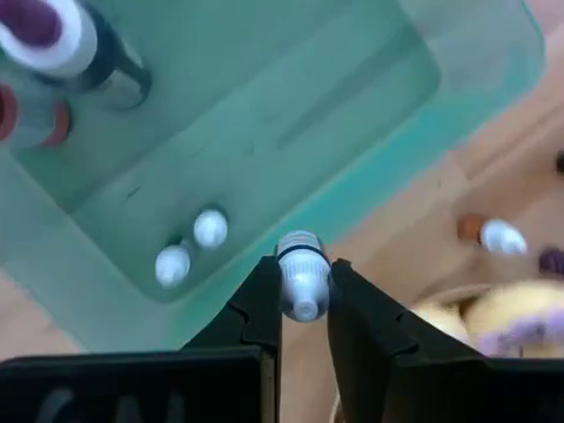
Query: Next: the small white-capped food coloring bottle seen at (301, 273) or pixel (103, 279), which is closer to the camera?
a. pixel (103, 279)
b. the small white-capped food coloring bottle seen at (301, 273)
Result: b
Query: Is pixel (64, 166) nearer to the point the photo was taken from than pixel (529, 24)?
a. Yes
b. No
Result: b
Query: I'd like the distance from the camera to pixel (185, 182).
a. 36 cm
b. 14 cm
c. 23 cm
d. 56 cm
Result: c
